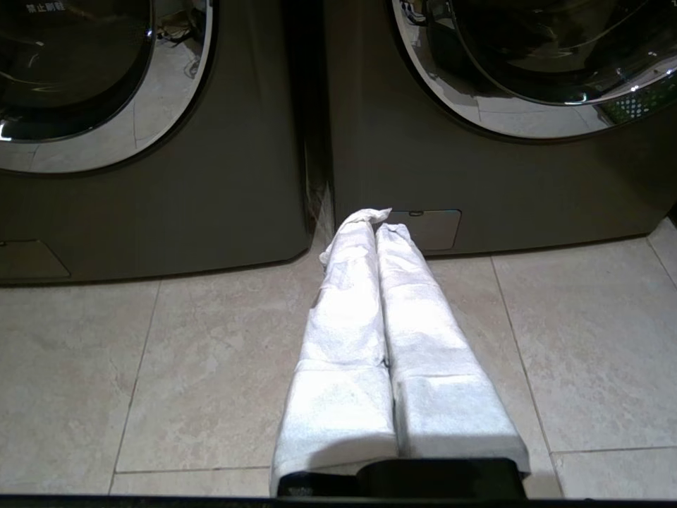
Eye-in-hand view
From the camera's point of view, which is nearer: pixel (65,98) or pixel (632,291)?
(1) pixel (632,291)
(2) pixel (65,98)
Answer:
(2) pixel (65,98)
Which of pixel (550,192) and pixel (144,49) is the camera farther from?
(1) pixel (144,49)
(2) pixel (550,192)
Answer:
(2) pixel (550,192)
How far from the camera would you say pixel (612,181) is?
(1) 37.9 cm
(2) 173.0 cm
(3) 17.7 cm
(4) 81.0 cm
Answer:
(4) 81.0 cm
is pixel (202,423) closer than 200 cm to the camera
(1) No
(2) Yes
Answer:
(2) Yes
